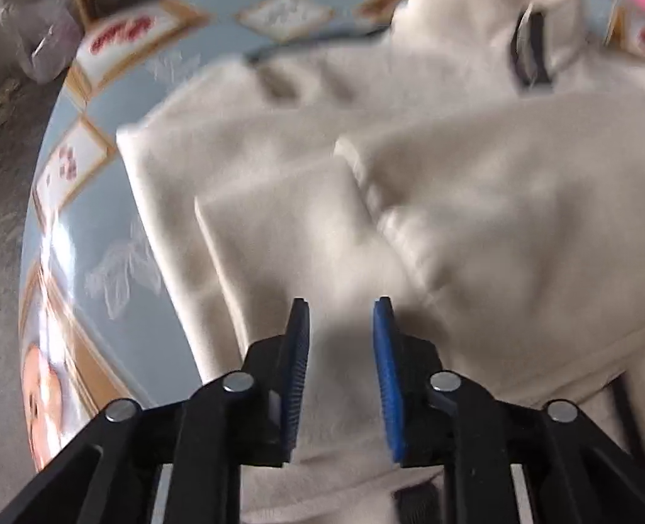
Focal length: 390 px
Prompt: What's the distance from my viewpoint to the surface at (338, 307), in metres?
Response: Approx. 0.134 m.

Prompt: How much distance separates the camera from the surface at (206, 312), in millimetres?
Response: Approx. 139 mm.

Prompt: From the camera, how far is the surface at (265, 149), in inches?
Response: Approx. 6.6 in.

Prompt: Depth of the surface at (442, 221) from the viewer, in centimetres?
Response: Approx. 14.3 cm.

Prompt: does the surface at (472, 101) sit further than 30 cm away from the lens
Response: No.

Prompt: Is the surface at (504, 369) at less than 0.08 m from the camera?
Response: No.

